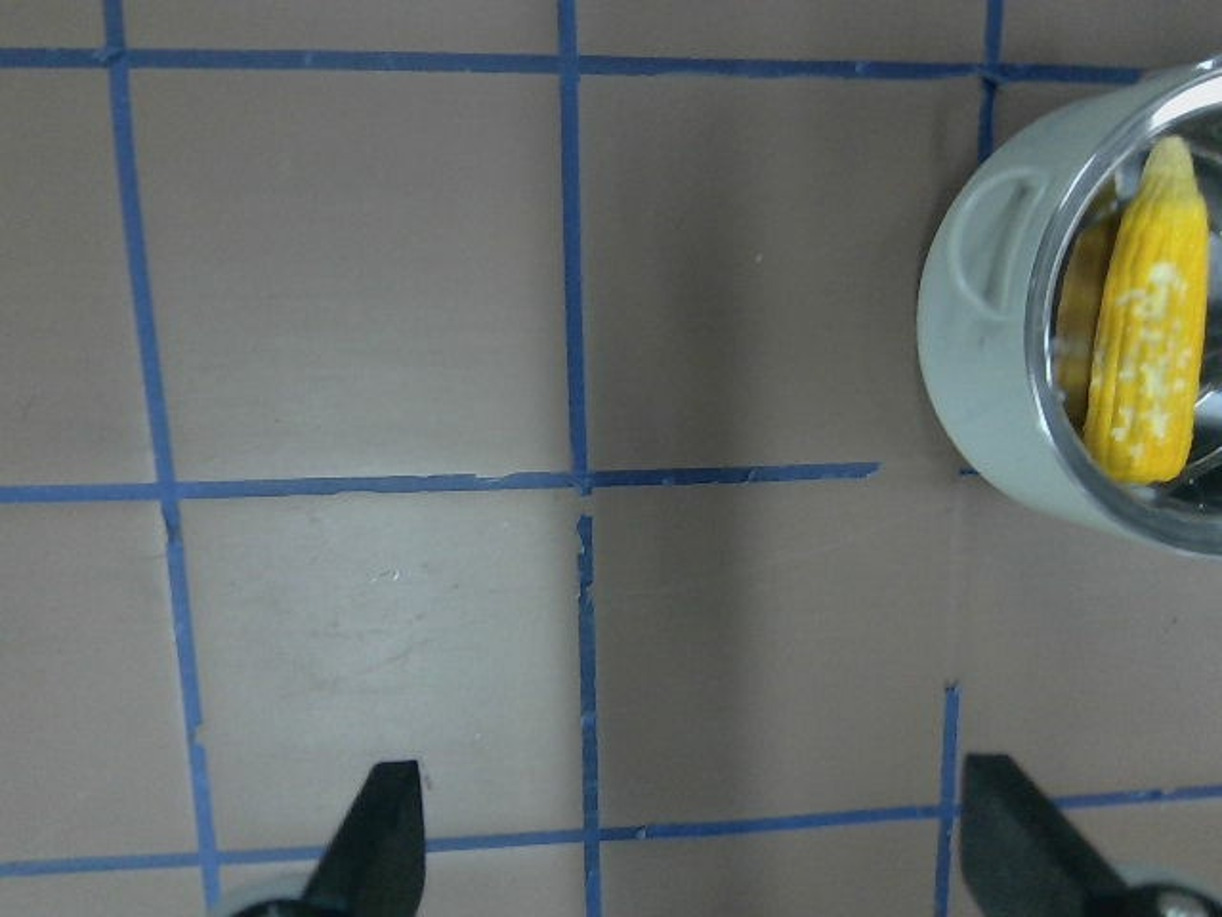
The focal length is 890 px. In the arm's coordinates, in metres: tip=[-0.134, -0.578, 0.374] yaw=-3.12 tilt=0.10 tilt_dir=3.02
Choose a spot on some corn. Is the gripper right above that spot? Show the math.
Corn: at (1152, 314)
Where the gripper would land: (577, 480)
Gap right in the picture: about 0.295 m
Gap up in the picture: about 0.089 m
Picture right, in the arm's axes = (cos(yaw), sin(yaw)) = (cos(-3.12), sin(-3.12)) = (-1.000, -0.022)
Picture up, in the arm's axes = (-sin(yaw), cos(yaw)) = (0.022, -1.000)
Move = gap right * picture right + gap up * picture up = 0.295 * (-1.000, -0.022) + 0.089 * (0.022, -1.000) = (-0.293, -0.095) m
Goal = tip + move = (-0.134, -0.578) + (-0.293, -0.095) = (-0.427, -0.673) m
Distance to move = sqrt((-0.293)^2 + (-0.095)^2) = 0.308 m
Lined up (within 0.02 m)? 0.308 >= 0.02, so no
